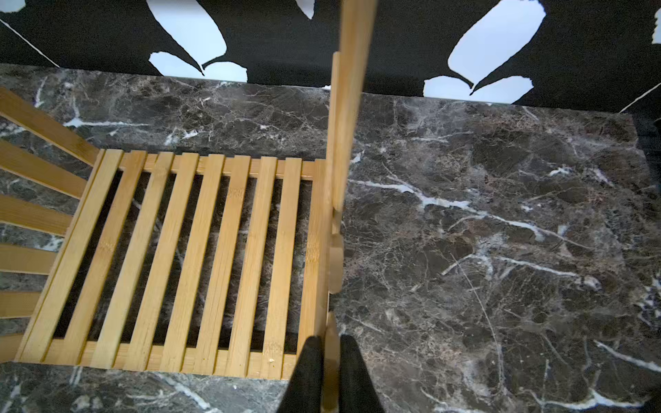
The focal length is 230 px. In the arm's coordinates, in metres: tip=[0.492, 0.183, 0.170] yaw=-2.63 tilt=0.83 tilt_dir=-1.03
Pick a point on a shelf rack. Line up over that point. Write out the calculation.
Shelf rack: at (224, 251)
Spot straight below the gripper: (328, 344)
Gap right in the image ≈ -0.113 m
Gap up in the image ≈ 0.064 m
Image right, in the arm's axes = (cos(yaw), sin(yaw)) = (cos(-2.63), sin(-2.63)) = (-0.872, -0.490)
Image up, in the arm's axes = (-sin(yaw), cos(yaw)) = (0.490, -0.872)
Move = gap right × image right + gap up × image up = -0.113 × (-0.872, -0.490) + 0.064 × (0.490, -0.872) = (0.130, 0.000) m
Target = tip + move = (0.492, 0.183) + (0.130, 0.000) = (0.622, 0.183) m
Length of the move = √(0.130² + 0.000²) = 0.130 m
Lined up before the move (within 0.02 m)? 0.130 ≥ 0.02, so no
